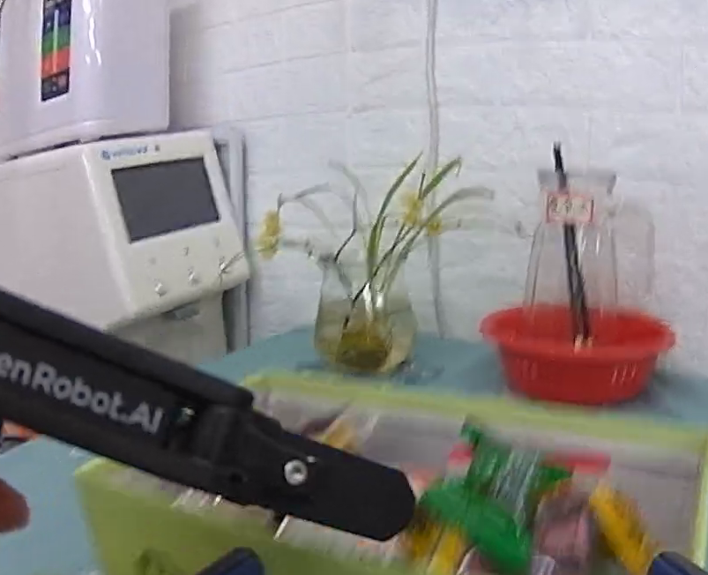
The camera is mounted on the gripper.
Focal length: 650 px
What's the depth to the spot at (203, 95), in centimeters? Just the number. 94.2
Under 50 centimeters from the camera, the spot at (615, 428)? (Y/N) Y
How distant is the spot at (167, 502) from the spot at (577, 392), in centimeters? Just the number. 39.7
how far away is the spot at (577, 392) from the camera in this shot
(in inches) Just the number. 21.5
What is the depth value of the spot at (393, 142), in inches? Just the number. 31.0
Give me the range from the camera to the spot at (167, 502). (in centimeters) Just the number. 26.3
